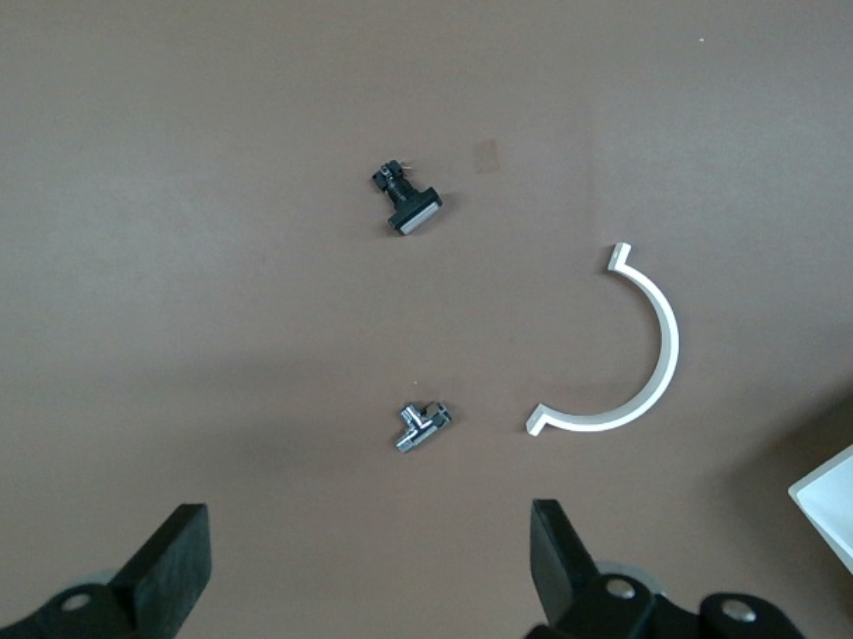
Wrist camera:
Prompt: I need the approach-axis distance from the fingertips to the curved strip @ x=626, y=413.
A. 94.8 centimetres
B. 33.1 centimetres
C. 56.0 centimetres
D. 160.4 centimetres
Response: B

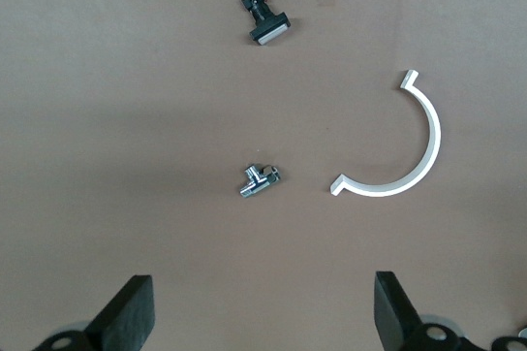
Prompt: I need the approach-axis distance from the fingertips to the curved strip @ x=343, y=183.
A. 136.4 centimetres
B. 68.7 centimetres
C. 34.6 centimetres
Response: C

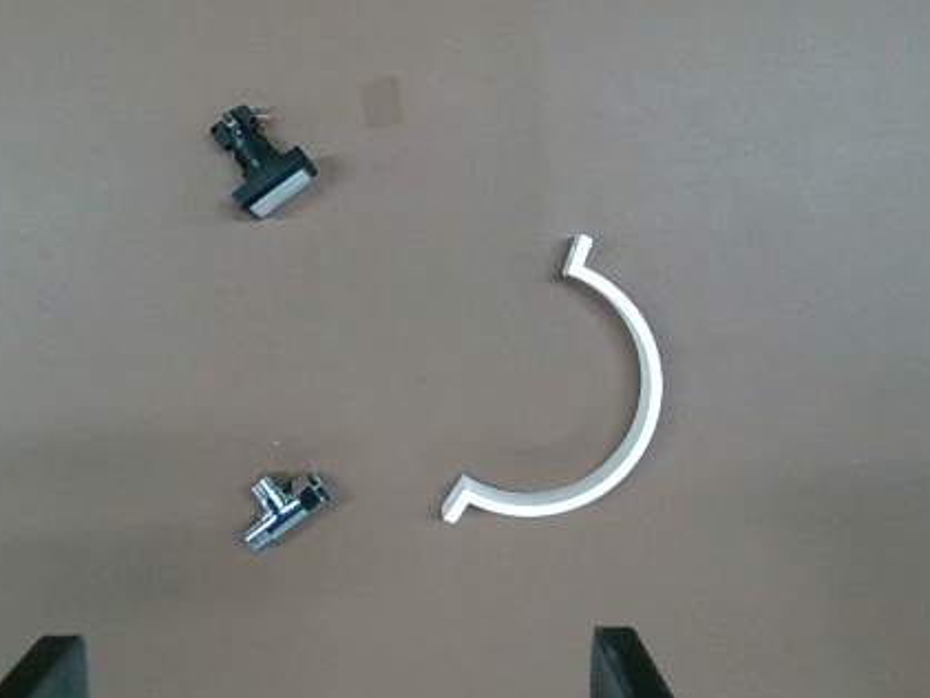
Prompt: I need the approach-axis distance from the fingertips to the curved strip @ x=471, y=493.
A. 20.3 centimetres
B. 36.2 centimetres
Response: B

